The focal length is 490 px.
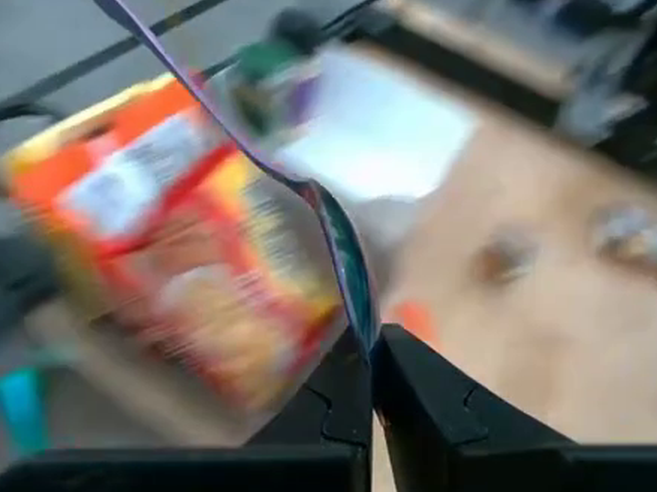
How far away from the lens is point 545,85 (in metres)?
0.632

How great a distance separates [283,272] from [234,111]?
148mm

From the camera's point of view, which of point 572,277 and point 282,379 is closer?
point 282,379

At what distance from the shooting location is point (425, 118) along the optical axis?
0.443 metres

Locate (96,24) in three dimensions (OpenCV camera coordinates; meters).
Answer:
(-0.936, -0.893, 1.948)

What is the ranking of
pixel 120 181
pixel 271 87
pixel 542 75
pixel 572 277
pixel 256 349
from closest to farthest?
1. pixel 120 181
2. pixel 256 349
3. pixel 271 87
4. pixel 572 277
5. pixel 542 75

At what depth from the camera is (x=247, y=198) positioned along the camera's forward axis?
29.8 centimetres

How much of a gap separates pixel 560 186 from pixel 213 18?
1.903m

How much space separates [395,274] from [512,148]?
0.251 meters

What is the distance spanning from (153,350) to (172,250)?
0.091 metres

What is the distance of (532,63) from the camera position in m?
0.672

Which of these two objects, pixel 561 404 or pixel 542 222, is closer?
pixel 561 404

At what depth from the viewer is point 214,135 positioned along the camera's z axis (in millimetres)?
294

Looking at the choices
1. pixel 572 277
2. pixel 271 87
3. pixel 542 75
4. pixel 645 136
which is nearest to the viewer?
pixel 271 87

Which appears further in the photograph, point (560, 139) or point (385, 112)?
point (560, 139)

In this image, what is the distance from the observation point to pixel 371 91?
0.453 meters

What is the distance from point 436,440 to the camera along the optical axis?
6.3 cm

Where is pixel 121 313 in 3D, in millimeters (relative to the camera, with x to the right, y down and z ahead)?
(-120, 39, 279)

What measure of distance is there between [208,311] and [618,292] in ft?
1.255

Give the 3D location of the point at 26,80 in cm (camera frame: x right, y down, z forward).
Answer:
(-104.8, -57.5, 166.6)

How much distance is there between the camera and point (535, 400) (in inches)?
14.08

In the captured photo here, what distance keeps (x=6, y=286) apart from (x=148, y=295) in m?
0.125

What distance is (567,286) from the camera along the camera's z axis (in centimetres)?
43.8
